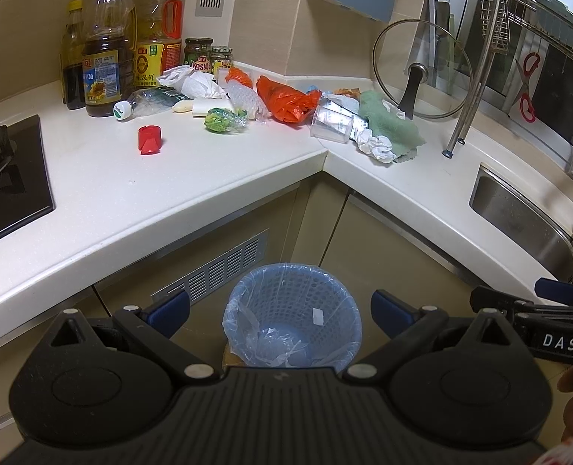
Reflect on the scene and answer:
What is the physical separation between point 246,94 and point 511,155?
77.3cm

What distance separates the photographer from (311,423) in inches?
1.77

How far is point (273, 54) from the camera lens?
21.15 inches

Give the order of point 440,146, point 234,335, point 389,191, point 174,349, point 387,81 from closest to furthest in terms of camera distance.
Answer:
1. point 174,349
2. point 389,191
3. point 234,335
4. point 440,146
5. point 387,81

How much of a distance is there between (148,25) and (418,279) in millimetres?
712

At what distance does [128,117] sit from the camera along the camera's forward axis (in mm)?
393

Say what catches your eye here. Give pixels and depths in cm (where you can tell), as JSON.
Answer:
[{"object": "wrapped green vegetable scrap", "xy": [225, 121], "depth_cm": 38.3}, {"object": "white L-shaped table", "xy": [199, 182], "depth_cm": 29.8}, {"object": "white foam net sleeve", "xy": [245, 98]}, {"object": "green cloth", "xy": [391, 126], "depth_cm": 44.0}, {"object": "orange plastic bag", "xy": [288, 102], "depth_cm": 43.6}, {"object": "pale blue perforated waste basket", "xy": [293, 316], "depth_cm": 61.1}]

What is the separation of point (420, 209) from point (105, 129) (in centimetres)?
50.6

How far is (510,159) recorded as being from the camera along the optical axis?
2.025ft

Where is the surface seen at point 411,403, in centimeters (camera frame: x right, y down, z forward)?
(2.7, 3.7, 4.7)

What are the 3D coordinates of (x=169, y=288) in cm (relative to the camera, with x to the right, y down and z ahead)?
(-16.0, 7.8, 35.6)

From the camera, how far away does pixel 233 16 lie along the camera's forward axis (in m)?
0.554

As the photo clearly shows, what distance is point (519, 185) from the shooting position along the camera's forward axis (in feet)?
1.945

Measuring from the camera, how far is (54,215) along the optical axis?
21.9cm

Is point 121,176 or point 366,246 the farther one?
point 366,246

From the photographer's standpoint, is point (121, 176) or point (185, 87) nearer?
point (121, 176)

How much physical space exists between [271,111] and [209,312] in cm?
37.7

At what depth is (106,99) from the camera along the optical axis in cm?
37.9
